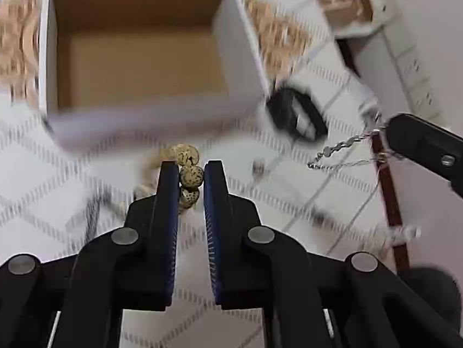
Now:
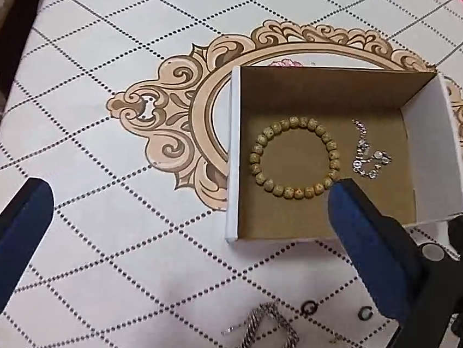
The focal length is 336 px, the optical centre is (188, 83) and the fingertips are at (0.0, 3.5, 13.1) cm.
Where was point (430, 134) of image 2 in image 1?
[230, 36]
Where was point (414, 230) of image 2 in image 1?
[240, 123]
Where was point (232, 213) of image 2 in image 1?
[41, 97]
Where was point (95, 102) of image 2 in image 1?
out of view
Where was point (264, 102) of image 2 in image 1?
[82, 21]
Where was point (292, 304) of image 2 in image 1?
[124, 191]
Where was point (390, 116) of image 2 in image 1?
[199, 28]
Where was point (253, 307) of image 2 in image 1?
[90, 199]
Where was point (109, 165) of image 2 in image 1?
out of view
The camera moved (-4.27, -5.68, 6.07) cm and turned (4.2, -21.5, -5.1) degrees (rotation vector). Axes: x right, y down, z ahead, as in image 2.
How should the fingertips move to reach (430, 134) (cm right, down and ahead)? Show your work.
Same point in image 1: (230, 36)
Lens distortion: too large to triangulate
Depth ~ 23.2 cm
Right of the camera ~ 20.8 cm
Down from the camera ~ 4.4 cm
Offset = (right, down, depth) - fingertips = (20.8, 4.4, 23.2) - (0.0, 3.5, 13.1) = (20.8, 0.9, 10.1) cm
Between the fingers? no
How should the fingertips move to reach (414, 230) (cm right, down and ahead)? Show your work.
Same point in image 1: (240, 123)
Lens distortion: too large to triangulate
Depth ~ 23.0 cm
Right of the camera ~ 20.4 cm
Down from the camera ~ 13.3 cm
Offset = (right, down, depth) - fingertips = (20.4, 13.3, 23.0) - (0.0, 3.5, 13.1) = (20.4, 9.8, 9.9) cm
Between the fingers? no
